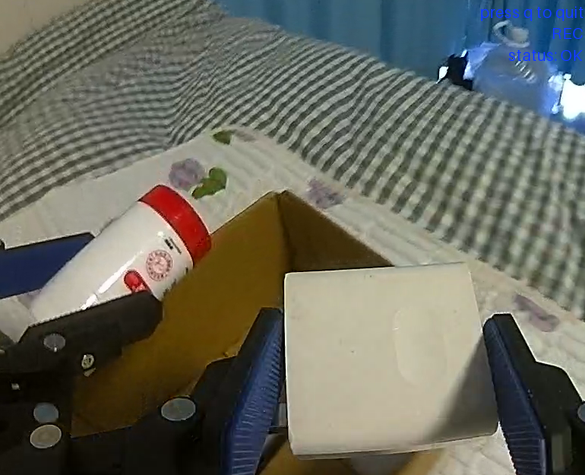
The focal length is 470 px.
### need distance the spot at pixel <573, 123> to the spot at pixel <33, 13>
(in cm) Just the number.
201.9

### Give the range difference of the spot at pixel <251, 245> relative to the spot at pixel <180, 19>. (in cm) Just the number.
-55.4

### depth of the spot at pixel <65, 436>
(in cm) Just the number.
7.4

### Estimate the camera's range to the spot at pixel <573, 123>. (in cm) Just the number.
173.7

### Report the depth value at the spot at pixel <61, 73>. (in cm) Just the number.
78.2

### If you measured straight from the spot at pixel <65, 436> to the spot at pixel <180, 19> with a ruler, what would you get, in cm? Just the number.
96.5

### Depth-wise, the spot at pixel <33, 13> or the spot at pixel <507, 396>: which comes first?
spot at pixel <507, 396>

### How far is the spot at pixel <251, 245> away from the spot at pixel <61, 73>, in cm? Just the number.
69.3

